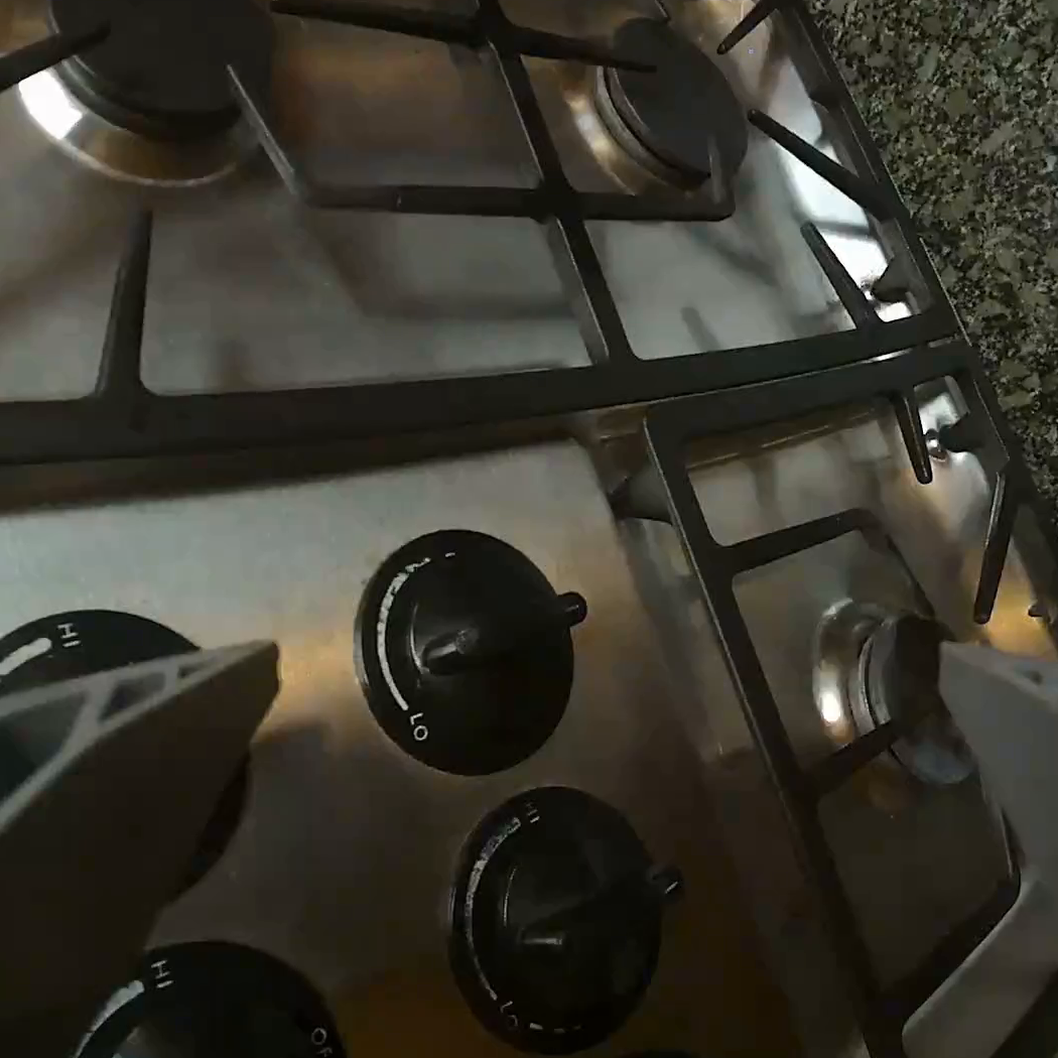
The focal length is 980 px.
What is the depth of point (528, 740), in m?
0.271
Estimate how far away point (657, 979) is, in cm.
26.7
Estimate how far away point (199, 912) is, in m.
0.206
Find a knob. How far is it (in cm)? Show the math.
Pixel: (539, 913)
Edges: (522, 1049), (586, 793)
Size in the image = √((586 − 522)² + (1049 − 793)²) = 264 px
Real size ≈ 6.7 cm
Distance from the camera = focal length × real size ÷ size in the image = 980 × 6.7 ÷ 264 = 24.9 cm
